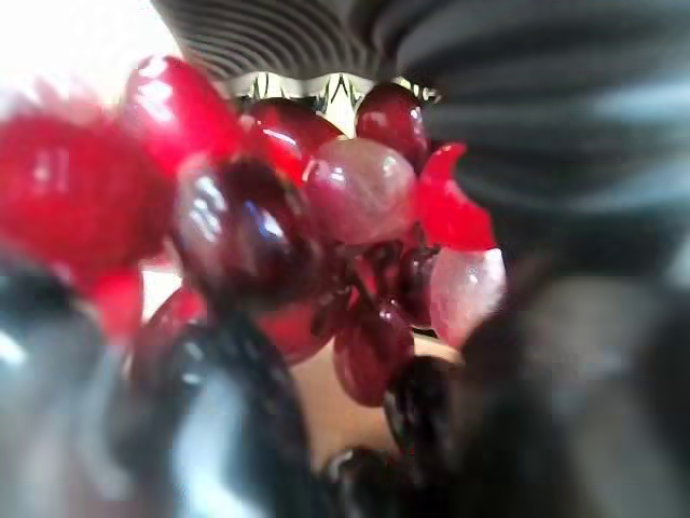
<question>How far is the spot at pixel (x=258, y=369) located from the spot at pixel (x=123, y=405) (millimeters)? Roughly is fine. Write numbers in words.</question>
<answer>twenty-one millimetres</answer>
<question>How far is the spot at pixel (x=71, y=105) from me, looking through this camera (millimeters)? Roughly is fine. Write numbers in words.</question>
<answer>seventy millimetres</answer>
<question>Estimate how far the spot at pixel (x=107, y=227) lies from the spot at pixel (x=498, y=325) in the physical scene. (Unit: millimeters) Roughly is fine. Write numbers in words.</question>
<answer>seventy-five millimetres</answer>
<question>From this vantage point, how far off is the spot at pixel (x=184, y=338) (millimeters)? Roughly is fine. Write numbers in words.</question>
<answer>sixty millimetres</answer>
